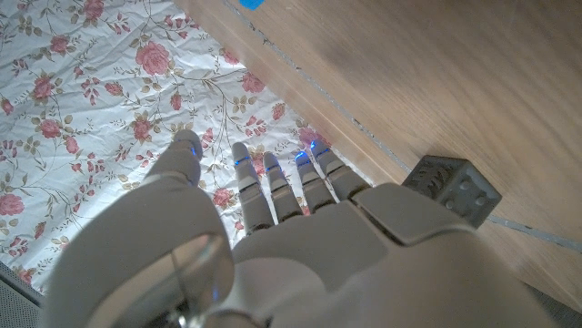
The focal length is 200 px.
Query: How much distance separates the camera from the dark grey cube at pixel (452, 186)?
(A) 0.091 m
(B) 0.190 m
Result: B
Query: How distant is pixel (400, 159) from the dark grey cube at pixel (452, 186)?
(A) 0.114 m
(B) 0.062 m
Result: A
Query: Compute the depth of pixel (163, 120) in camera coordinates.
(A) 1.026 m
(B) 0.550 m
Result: B
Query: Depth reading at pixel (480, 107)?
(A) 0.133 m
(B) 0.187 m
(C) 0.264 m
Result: A
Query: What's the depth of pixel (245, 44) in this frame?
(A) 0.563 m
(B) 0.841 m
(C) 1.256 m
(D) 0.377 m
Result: D
